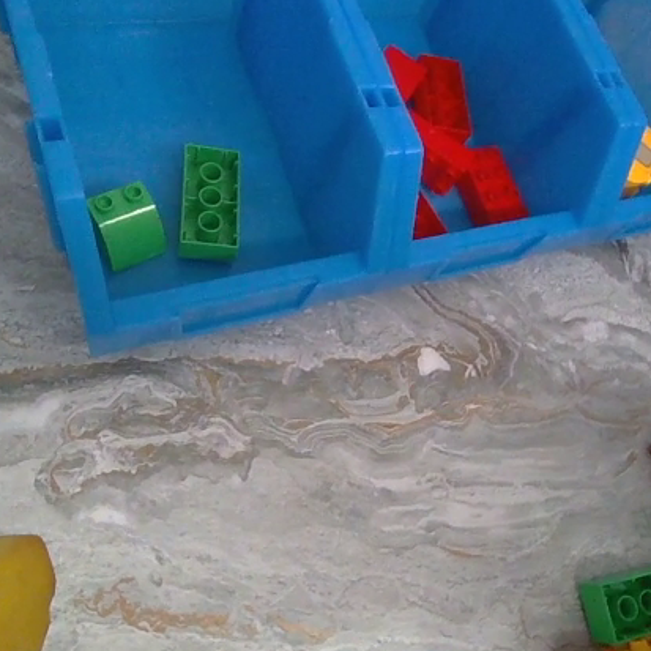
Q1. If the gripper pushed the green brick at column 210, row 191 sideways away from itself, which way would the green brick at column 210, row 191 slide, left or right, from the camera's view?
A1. Left

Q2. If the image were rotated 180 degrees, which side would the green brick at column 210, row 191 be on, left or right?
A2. Right

